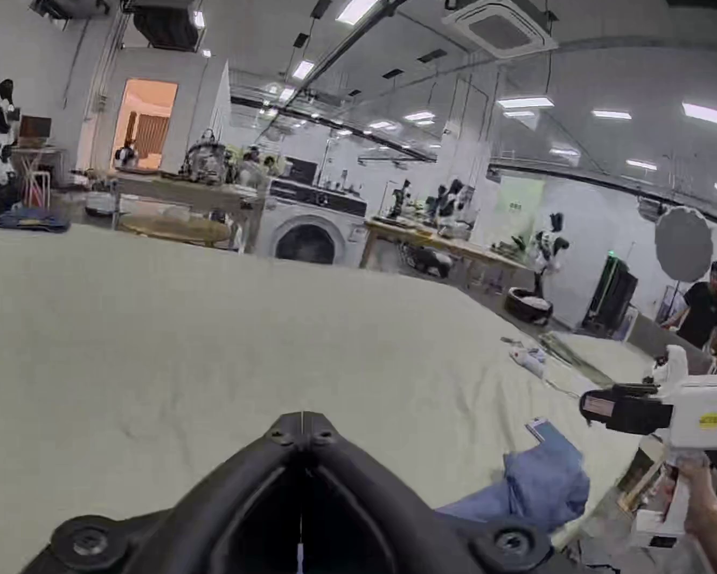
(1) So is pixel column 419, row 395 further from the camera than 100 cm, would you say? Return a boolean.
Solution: False
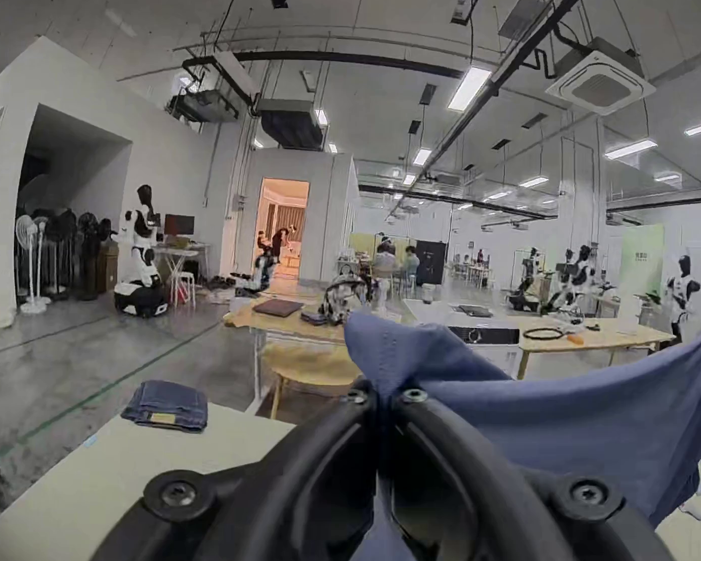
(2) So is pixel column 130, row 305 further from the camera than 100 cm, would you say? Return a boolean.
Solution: True
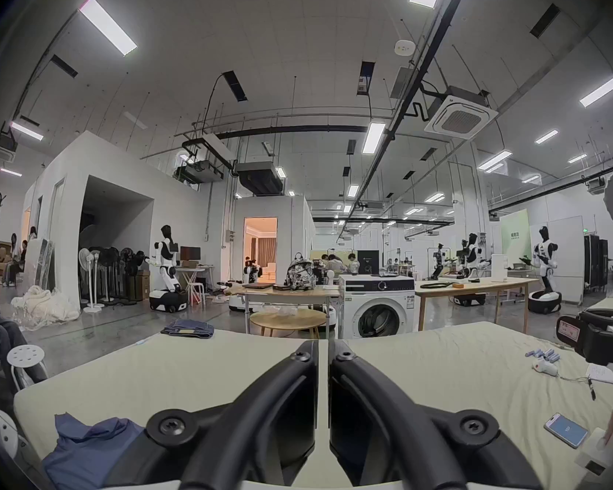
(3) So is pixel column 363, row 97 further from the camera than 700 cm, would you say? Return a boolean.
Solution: False
